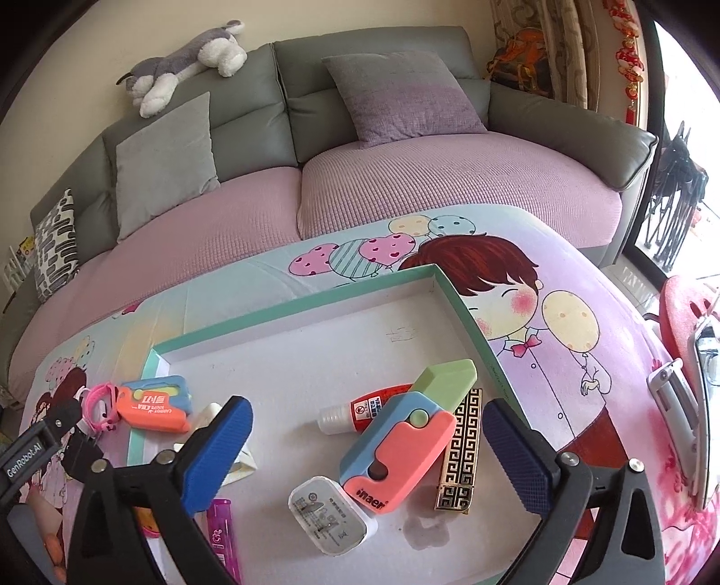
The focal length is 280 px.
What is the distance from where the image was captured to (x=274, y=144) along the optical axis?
0.722 metres

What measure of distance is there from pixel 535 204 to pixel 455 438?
456 millimetres

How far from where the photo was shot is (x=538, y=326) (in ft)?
0.636

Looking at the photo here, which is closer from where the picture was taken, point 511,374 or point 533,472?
point 533,472

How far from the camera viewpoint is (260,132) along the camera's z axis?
69.0cm

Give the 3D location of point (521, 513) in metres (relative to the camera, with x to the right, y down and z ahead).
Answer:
(0.095, 0.118, 0.116)

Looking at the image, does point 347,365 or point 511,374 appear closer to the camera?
point 511,374

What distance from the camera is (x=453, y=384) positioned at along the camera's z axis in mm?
149

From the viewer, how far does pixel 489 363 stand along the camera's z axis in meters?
0.169

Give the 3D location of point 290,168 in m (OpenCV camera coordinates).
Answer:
(-0.236, -0.470, 0.758)

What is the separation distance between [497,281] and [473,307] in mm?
43

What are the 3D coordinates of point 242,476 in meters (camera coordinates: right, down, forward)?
(-0.085, 0.110, 0.156)

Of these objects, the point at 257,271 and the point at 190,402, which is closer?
the point at 190,402

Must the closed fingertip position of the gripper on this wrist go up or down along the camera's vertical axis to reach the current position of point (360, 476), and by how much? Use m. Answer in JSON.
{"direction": "down", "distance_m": 0.048}

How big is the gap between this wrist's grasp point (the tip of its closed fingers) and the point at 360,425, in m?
0.043

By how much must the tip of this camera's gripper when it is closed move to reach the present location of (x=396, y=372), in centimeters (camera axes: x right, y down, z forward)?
(2.2, 0.3, 6.9)

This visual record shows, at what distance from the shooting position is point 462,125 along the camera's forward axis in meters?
0.633

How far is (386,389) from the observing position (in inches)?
6.80

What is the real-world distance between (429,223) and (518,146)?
1.693 feet

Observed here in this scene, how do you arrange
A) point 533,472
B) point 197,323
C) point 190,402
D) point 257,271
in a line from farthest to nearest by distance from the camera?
point 257,271 > point 197,323 > point 190,402 > point 533,472

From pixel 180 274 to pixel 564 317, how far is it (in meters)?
0.517

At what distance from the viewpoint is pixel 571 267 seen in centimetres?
23.2

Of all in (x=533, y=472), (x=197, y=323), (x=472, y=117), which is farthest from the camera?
(x=472, y=117)

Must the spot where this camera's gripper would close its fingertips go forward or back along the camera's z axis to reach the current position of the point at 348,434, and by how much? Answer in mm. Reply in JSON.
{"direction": "forward", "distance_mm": 44}

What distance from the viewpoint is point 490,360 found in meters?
0.167

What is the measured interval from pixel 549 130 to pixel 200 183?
40.88 inches

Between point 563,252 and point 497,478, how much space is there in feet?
0.839
